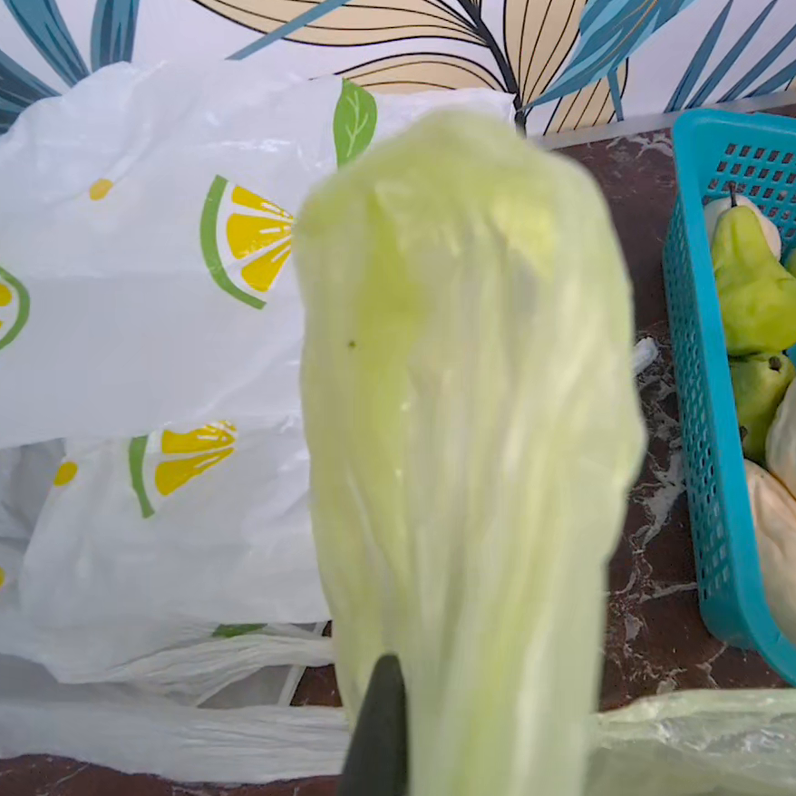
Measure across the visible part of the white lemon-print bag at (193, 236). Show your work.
Real size: about 16.7 cm
Edge pixels: (172, 64), (217, 419)
Apparent size = sqrt((217 - 172)^2 + (419 - 64)^2) = 358 px
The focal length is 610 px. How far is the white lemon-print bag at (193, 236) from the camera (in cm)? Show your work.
Distance = focal length * real size / apparent size = 610 * 16.7 / 358 = 28.5 cm
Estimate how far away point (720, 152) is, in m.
0.45
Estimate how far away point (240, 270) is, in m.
0.32
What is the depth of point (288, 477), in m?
0.27
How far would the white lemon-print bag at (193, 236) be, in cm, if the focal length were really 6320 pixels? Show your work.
Distance = focal length * real size / apparent size = 6320 * 16.7 / 358 = 294.8 cm
